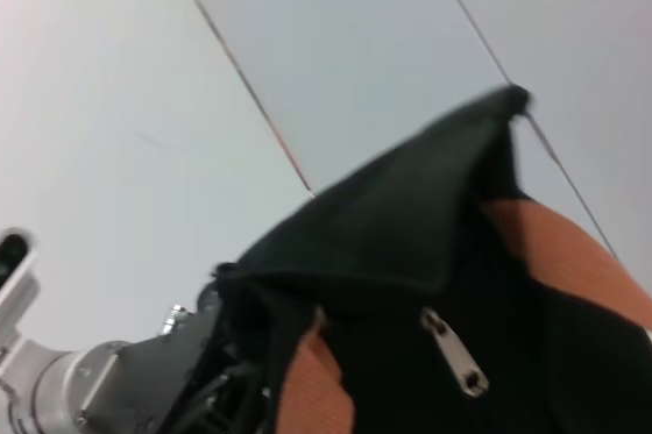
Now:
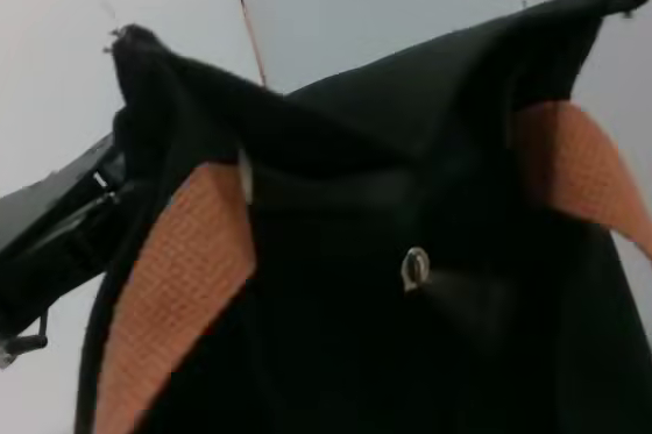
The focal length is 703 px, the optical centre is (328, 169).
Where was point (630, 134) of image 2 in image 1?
[612, 135]
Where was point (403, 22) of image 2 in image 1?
[398, 86]
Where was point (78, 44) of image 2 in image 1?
[131, 176]
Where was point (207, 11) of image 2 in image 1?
[231, 116]
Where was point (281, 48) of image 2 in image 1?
[301, 131]
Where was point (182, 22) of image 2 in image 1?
[212, 132]
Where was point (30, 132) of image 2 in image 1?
[110, 261]
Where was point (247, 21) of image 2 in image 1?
[266, 115]
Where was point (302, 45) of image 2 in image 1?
[318, 125]
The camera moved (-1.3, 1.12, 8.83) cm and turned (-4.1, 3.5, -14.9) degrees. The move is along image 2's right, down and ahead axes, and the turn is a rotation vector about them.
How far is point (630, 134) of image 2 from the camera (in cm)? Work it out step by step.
Same point in image 1: (612, 135)
Lens distortion: small
Corrected for the turn = (612, 135) rotated by (4.1, -3.5, 14.9) degrees = (570, 154)
Parallax in x = 570 − 630 = -60 px
Pixels from centre = 570 − 328 = 242 px
Depth = (focal length × move right − pixels from centre × move ahead) ÷ parallax = (703 × (-1.3) − 242 × 8.83) ÷ (-60) = (-913.9 − 2136.86) ÷ (-60) = -3050.76 ÷ (-60) = 50.8 cm
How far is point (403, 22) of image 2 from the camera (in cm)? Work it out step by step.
Same point in image 1: (398, 86)
Lens distortion: small
Corrected for the turn = (398, 86) rotated by (4.1, -3.5, 14.9) degrees = (381, 51)
Parallax in y = 51 − 22 = 29 px
Pixels from centre = 51 − 169 = -118 px
Depth = (focal length × move down − pixels from centre × move ahead) ÷ parallax = (703 × 1.12 − (-118) × 8.83) ÷ 29 = (787.36 − (-1041.94)) ÷ 29 = 1829.3 ÷ 29 = 63.1 cm
